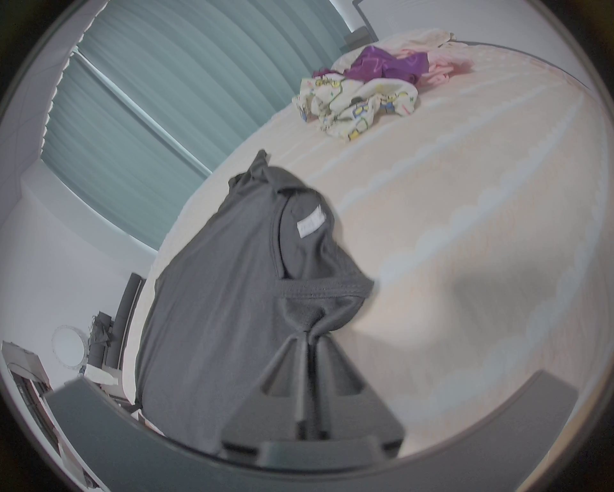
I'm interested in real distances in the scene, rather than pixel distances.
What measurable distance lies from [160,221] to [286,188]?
234.3 centimetres

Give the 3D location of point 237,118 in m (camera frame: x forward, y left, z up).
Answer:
(1.134, 0.592, 1.082)

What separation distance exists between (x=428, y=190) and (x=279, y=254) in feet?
0.448

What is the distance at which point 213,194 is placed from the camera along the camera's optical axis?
0.557 metres

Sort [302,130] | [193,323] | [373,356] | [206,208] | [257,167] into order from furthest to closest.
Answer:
[206,208] → [302,130] → [257,167] → [193,323] → [373,356]

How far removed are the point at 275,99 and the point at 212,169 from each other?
0.878m

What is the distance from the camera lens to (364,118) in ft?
0.597

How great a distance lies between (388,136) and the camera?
164mm

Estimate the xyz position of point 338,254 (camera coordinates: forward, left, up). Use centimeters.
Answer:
(11.8, -2.3, -0.6)

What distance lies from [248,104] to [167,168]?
1007 millimetres

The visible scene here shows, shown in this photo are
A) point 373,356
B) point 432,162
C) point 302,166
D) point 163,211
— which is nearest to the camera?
point 373,356

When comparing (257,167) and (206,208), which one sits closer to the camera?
(257,167)

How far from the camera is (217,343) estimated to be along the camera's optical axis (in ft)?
0.452

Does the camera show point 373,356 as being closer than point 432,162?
Yes

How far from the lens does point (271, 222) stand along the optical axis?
187mm

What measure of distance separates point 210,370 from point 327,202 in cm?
20.2

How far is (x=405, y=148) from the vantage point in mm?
141

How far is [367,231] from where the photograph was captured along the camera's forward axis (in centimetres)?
12.2

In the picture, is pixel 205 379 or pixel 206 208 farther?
pixel 206 208

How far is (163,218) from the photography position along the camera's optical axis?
1.635 m

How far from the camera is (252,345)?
11.7 cm

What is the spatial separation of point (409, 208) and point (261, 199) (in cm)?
20.4

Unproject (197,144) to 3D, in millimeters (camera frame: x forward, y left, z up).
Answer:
(1195, 993, 925)
